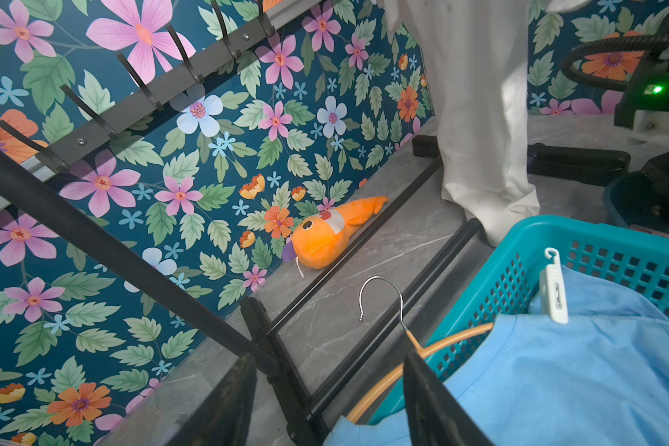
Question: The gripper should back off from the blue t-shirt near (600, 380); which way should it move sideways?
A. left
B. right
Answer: A.

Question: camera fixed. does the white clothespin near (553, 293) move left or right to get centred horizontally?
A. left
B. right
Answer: A.

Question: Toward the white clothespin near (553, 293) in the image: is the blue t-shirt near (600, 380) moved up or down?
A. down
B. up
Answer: B.

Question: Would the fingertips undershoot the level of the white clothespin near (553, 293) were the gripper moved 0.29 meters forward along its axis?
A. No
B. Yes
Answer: A.

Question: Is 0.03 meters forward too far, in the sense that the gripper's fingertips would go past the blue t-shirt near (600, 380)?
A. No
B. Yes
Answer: A.

